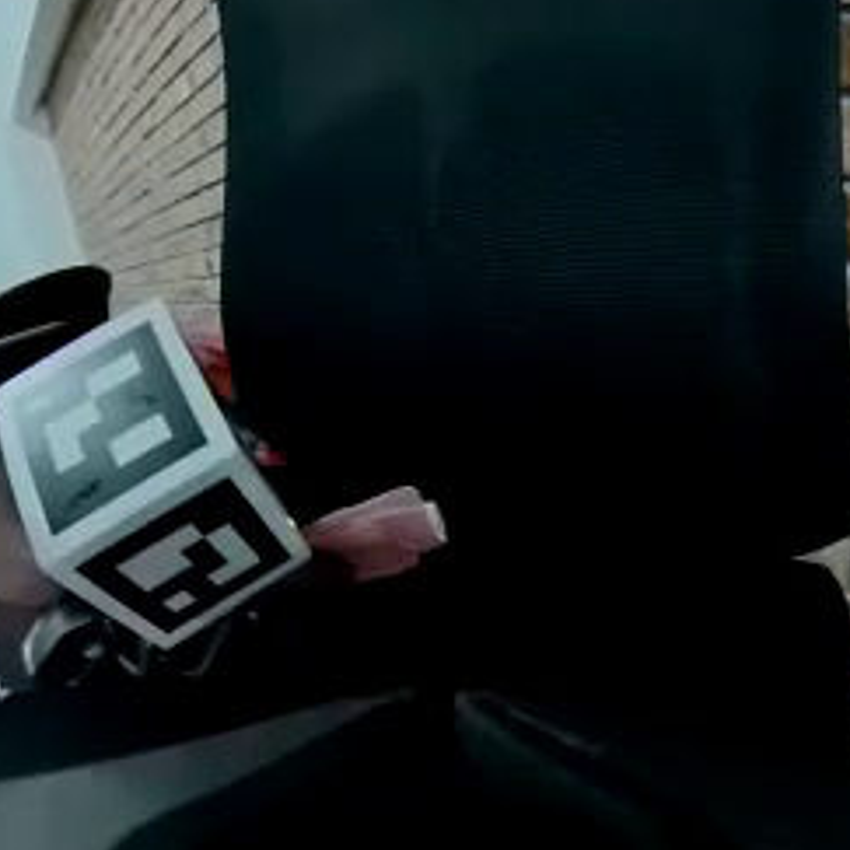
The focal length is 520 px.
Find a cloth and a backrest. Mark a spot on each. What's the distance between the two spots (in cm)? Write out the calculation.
Cloth: pixel (379, 529), depth ≈ 28.9 cm
Backrest: pixel (533, 120), depth ≈ 28.5 cm
Gap across the image ≈ 25.5 cm
Depth gap = 28.9 - 28.5 = 0.4 cm
Straight-line distance = √(gap across the image² + depth gap²) = √(25.5² + 0.4²) = 25.5 cm
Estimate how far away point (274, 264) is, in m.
0.404
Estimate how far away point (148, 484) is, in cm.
13.2
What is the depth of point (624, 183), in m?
0.263
